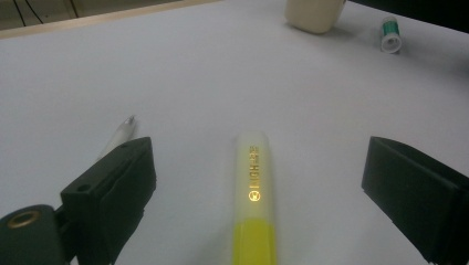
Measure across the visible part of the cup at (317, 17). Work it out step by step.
True size ≈ 8.5 cm
Edge pixels: (285, 17), (339, 17)
Size in the image = 339 - 285 = 54 px
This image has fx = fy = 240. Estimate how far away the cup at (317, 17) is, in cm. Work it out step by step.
Distance = focal length * true size / size in the image = 240 * 8.5 / 54 = 37.8 cm
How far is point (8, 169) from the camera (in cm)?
17.4
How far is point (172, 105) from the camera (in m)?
0.24
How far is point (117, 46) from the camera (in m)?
0.32
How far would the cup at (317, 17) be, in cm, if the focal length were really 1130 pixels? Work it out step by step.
Distance = focal length * true size / size in the image = 1130 * 8.5 / 54 = 177.9 cm
